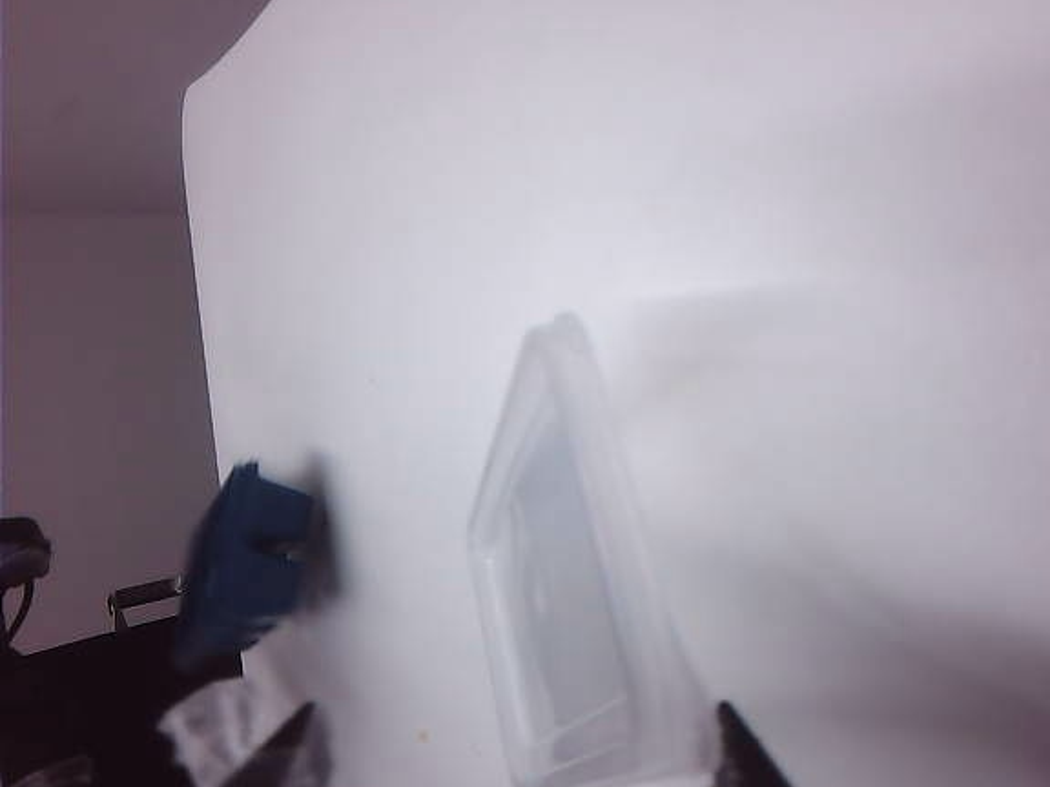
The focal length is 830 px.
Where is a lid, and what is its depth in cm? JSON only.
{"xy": [573, 576], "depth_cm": 19.2}
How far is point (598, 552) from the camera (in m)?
0.181
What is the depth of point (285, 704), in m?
0.465
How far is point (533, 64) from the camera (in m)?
0.185
